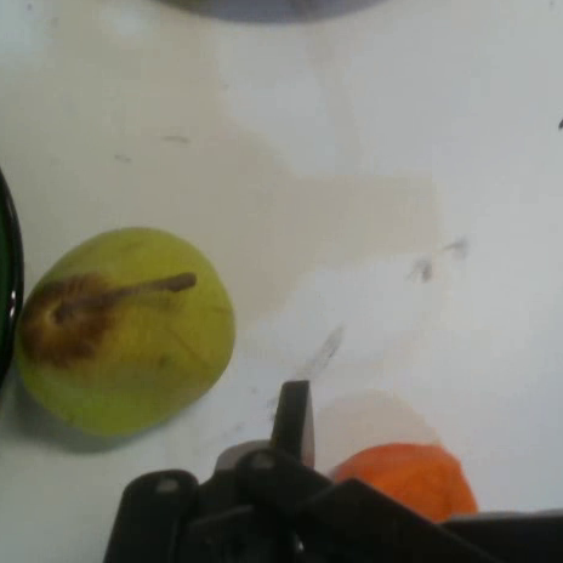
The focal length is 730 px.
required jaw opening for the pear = 8 cm
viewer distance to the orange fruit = 27 cm
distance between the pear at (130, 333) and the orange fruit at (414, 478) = 11 cm
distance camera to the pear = 24 cm
